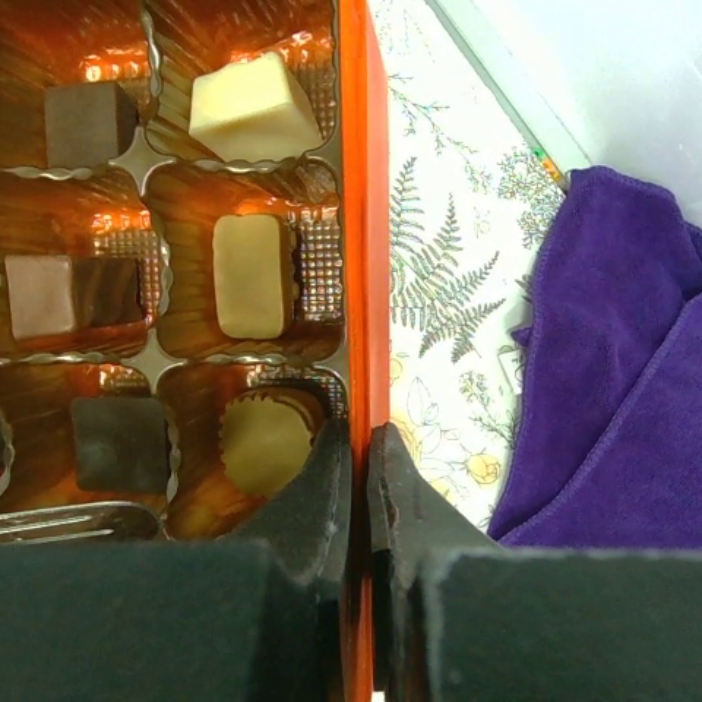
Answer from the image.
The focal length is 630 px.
If the robot picked up the cream block at (x=250, y=110), it would carry it to the purple cloth at (x=664, y=461) by moving it to the right in the frame.
For the cream block at (x=250, y=110) versus the purple cloth at (x=664, y=461) in the camera frame, the vertical direction is up.
Judged by distance to the camera, the cream block at (x=250, y=110) versus the purple cloth at (x=664, y=461) is closer.
